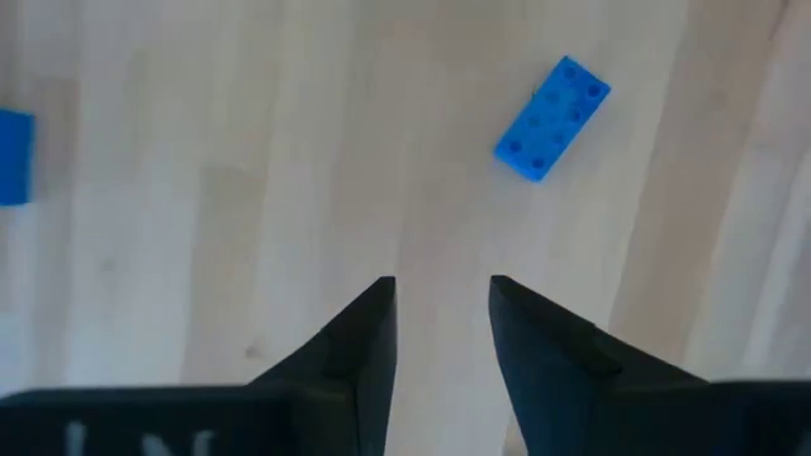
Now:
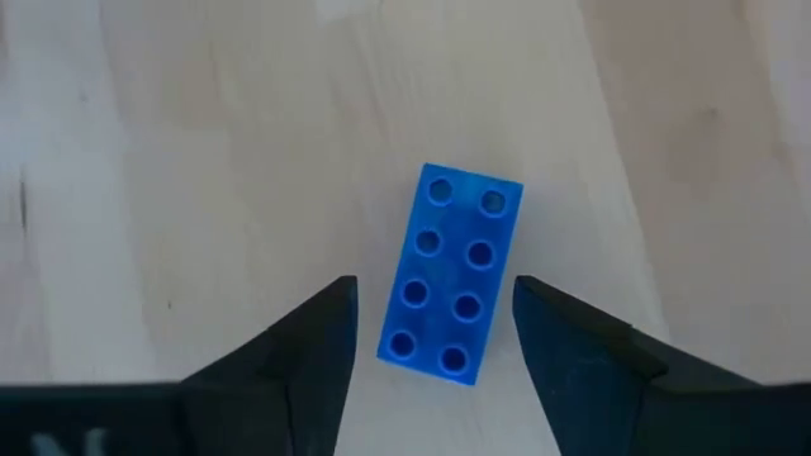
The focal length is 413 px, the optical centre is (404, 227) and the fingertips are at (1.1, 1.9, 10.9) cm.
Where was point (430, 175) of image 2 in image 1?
[566, 63]
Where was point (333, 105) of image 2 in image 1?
out of view
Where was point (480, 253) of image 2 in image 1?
[573, 116]
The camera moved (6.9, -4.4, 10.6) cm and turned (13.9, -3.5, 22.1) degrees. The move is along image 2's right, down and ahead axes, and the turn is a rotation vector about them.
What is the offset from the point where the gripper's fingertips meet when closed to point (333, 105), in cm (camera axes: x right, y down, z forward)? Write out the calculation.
Same point in image 1: out of view, so can't triangulate
Estimated depth: about 15.8 cm
Right of the camera = (x - centre x) * depth / focal length = (333 - 404) * 15.8 / 413 = -2.7 cm
Down from the camera = (y - centre y) * depth / focal length = (105 - 227) * 15.8 / 413 = -4.7 cm
Offset = (right, down, depth) - fingertips = (-2.7, -4.7, 15.8) - (1.1, 1.9, 10.9) = (-3.8, -6.6, 4.9) cm
Between the fingers? no
